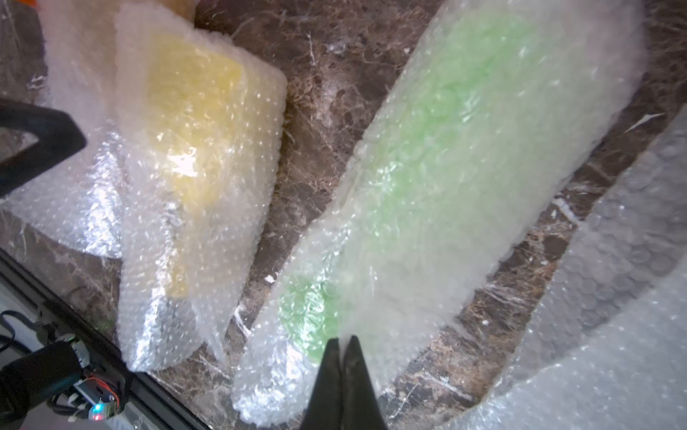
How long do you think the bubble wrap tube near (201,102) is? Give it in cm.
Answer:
20.7
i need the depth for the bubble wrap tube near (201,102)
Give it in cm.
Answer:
14.3
